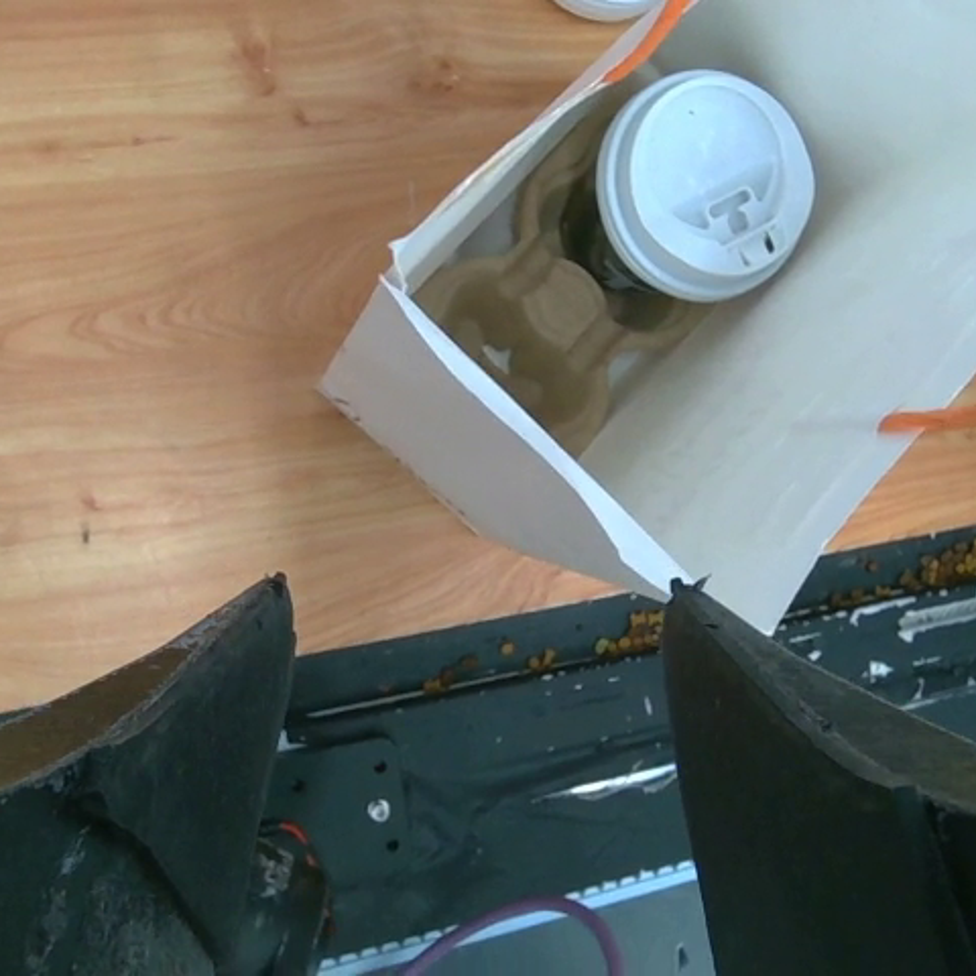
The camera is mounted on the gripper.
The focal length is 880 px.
The left-right offset of the white lid near (x=706, y=184) with respect to the end effector is 3 inches right.
The gripper's remaining advance to be level with the white lid near (x=706, y=184) is 9 inches.
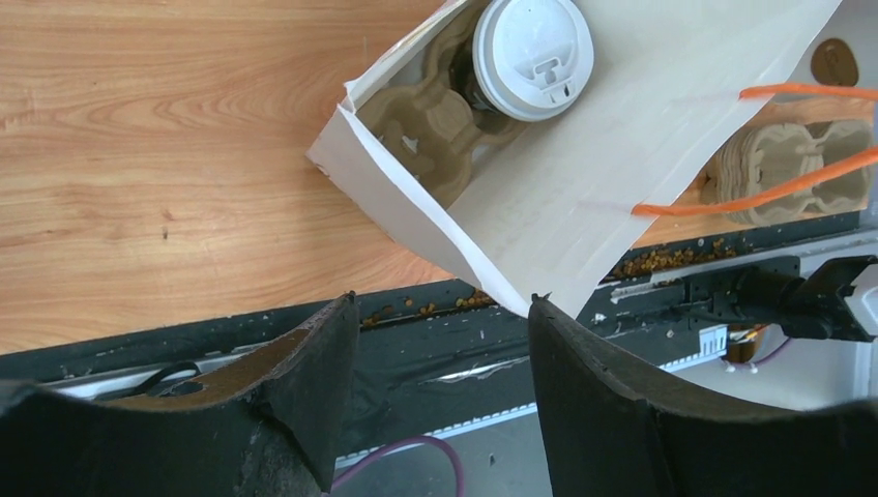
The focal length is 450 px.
The left-right offset of the paper bag near (x=653, y=132) with respect to the end effector is 4 inches right.
The gripper's remaining advance to be level with the white lid near (x=531, y=40) is 9 inches.
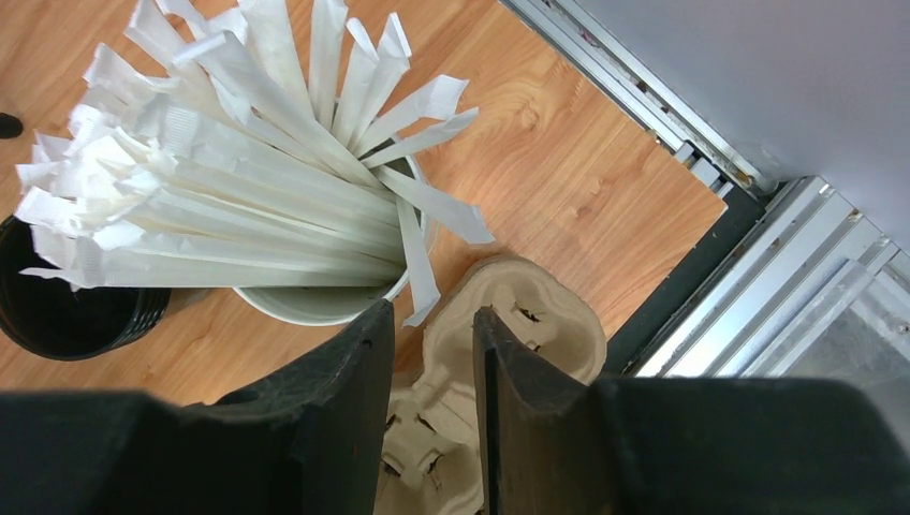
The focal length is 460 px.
The left-right offset of the lidless black cup near (x=68, y=324) with respect to the end effector is 9 inches left.
The gripper's remaining advance to be level with the white straw cup near (x=302, y=306) is 2 inches.
